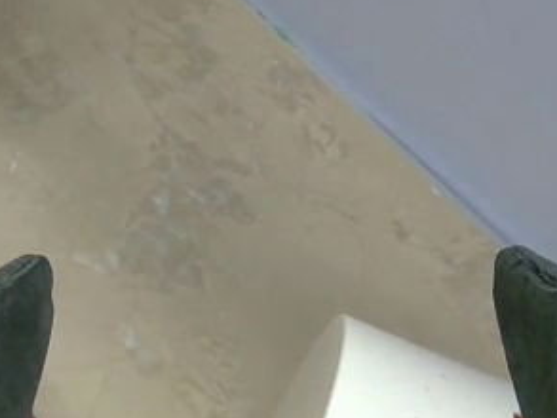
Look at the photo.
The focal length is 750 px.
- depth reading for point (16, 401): 130 millimetres
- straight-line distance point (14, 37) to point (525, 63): 502 millimetres
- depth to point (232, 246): 701 millimetres
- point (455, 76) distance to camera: 724 millimetres
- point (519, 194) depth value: 751 millimetres
